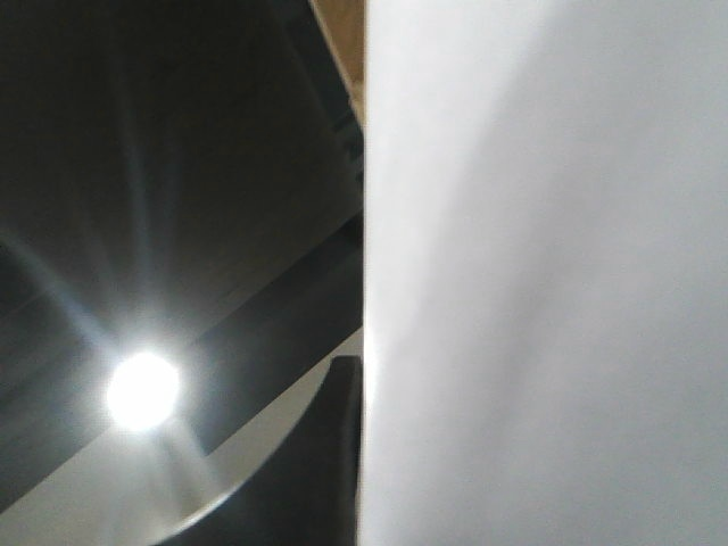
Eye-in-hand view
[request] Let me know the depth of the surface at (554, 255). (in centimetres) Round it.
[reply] Approximately 7 centimetres
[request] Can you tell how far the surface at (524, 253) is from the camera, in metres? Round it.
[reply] Approximately 0.07 metres
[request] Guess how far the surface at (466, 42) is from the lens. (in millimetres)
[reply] Approximately 75 millimetres
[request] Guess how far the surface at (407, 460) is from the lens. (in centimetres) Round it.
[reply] Approximately 8 centimetres
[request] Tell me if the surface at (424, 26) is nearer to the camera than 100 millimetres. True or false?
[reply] True
